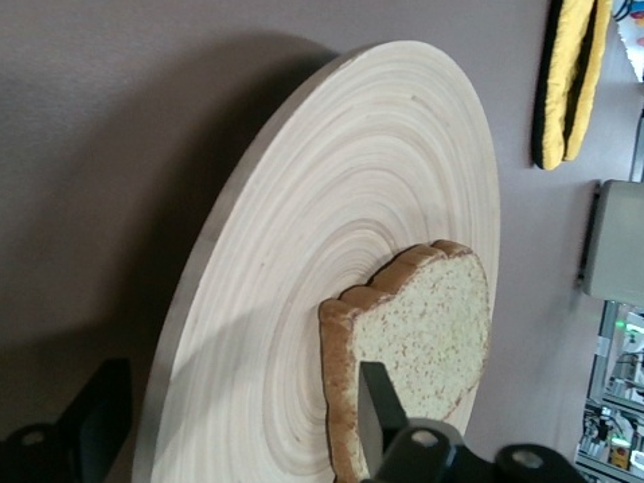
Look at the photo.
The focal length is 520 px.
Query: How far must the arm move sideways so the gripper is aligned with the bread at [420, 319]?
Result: Right 9.1cm
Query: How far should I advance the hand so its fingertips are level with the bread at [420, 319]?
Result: 12.8cm
